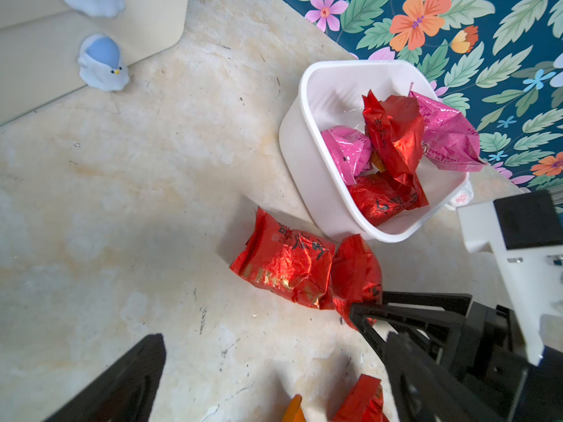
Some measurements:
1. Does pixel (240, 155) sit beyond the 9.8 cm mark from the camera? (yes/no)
Yes
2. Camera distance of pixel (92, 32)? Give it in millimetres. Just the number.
147
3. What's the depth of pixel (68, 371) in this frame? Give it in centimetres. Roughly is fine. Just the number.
13
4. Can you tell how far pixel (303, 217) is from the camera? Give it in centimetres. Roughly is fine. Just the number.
24
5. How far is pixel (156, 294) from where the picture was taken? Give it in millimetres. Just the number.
161
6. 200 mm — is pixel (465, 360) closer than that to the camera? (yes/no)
Yes
